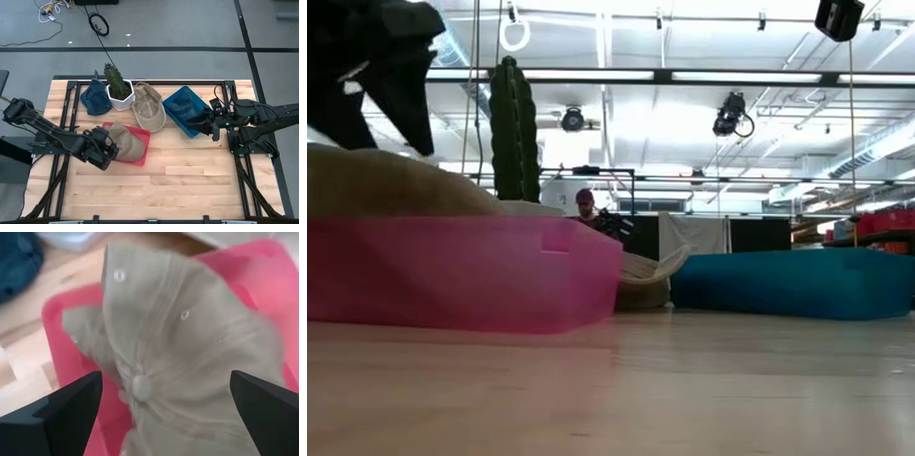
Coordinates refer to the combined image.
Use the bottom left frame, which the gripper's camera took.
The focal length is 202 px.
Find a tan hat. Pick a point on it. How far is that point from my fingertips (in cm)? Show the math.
Where the fingertips would meet: pixel (168, 381), depth ≈ 11.0 cm
Tan hat: pixel (185, 344), depth ≈ 15.3 cm
Forward = object depth - fingertip depth = 15.3 - 11.0 = 4.3 cm
Right of the fingertips ≈ 1.7 cm
Down from the fingertips ≈ -2.0 cm
Total distance = sqrt(forward^2 + right^2 + down^2) = sqrt(4.3^2 + 1.7^2 + (-2.0)^2) = 5.0 cm
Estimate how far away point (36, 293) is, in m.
0.263
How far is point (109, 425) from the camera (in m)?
0.221
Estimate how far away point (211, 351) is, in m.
0.146
